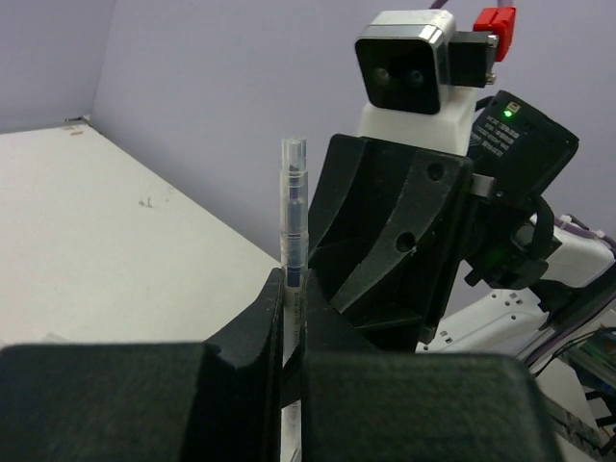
depth diff pixel (162, 164) - pixel (342, 122):
15.7 cm.
pixel (338, 341) distance to camera:
8.6 cm.
lens-to-pixel (379, 266) distance:
15.4 cm.
depth to pixel (197, 202):
83.8 cm.
which nearer pixel (430, 39) vs pixel (124, 157):
Pixel (430, 39).
spatial distance pixel (162, 164) to pixel (430, 39):
78.7 cm.
